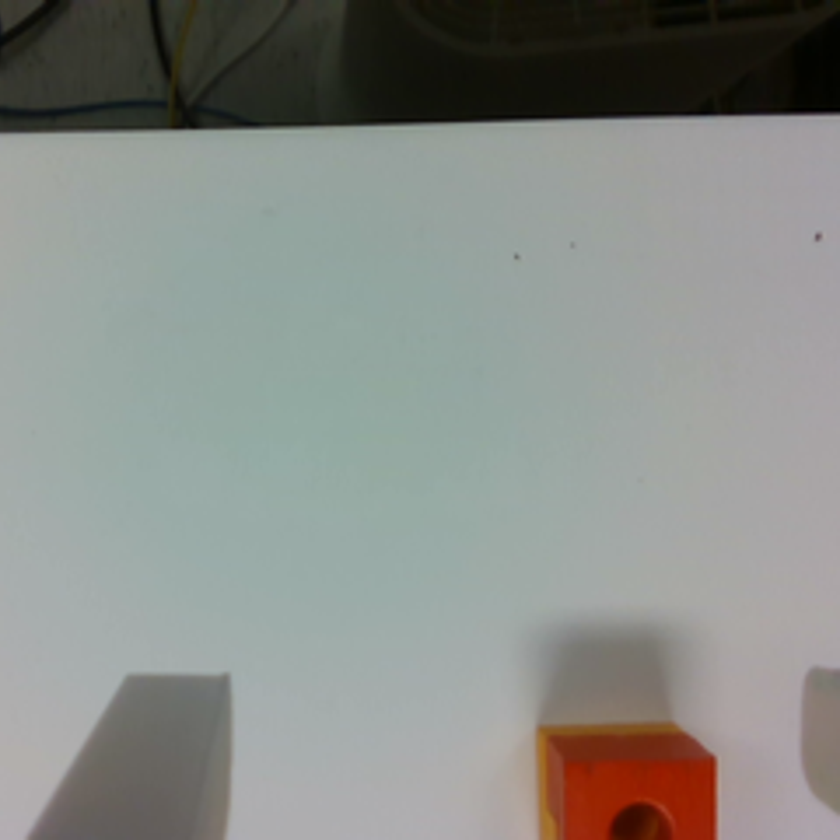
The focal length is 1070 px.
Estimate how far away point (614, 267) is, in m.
0.306
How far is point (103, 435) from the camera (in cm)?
30.8
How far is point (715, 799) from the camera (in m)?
0.281
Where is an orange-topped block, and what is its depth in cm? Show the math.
Location: (617, 782)
Edge pixels: (540, 782), (715, 782)
Size in the image = 715 − 540 = 175 px
Actual size ≈ 4.5 cm
Distance = focal length × actual size ÷ size in the image = 1070 × 4.5 ÷ 175 = 27.5 cm
